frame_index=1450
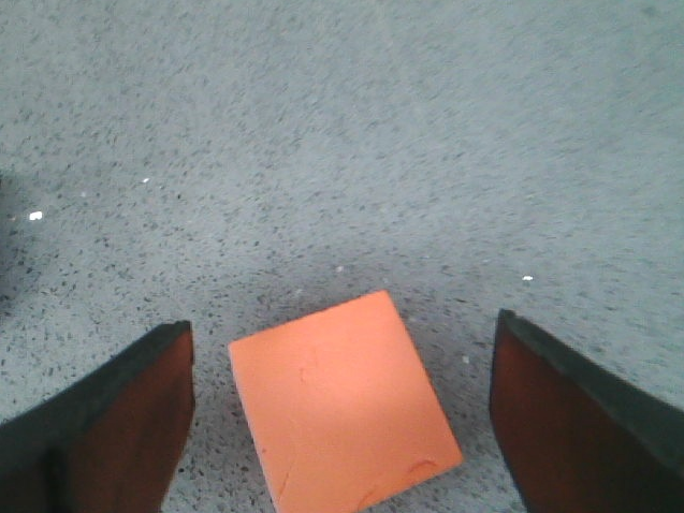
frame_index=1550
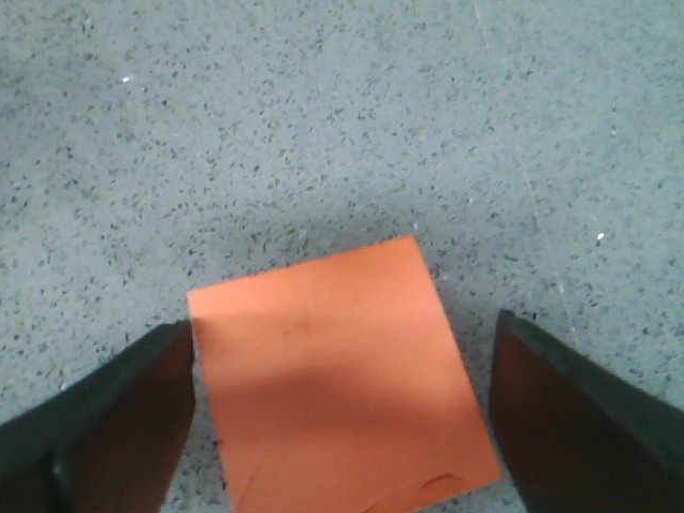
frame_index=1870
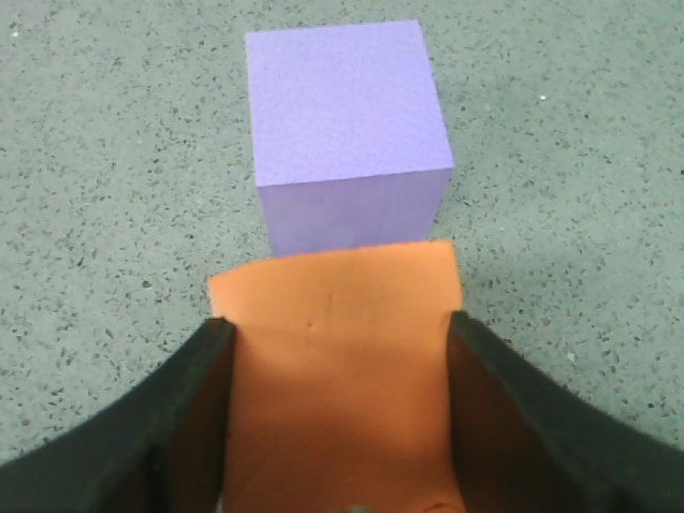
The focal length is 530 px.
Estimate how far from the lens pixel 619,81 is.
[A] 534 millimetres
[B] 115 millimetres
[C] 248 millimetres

C

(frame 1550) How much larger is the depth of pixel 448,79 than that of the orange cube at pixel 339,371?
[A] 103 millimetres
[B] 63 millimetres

A

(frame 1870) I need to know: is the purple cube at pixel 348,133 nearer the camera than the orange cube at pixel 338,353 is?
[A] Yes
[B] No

B

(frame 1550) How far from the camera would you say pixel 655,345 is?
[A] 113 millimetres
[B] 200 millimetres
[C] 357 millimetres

B

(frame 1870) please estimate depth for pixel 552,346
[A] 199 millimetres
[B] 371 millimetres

A

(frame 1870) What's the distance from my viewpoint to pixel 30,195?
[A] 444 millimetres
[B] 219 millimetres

B

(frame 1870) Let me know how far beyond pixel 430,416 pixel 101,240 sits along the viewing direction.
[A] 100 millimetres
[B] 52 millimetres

A

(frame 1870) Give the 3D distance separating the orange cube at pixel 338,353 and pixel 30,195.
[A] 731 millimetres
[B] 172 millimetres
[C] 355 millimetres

B

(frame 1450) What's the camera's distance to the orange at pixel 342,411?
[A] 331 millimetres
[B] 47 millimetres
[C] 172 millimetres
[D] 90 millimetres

C

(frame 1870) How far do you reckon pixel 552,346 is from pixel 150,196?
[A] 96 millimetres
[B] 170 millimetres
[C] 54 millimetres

B

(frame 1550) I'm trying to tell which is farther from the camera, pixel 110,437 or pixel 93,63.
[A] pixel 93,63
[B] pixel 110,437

A

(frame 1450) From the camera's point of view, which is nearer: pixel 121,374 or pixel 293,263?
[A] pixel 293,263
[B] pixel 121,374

B

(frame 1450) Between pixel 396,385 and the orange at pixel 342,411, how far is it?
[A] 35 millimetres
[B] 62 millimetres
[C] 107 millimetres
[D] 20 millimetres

D

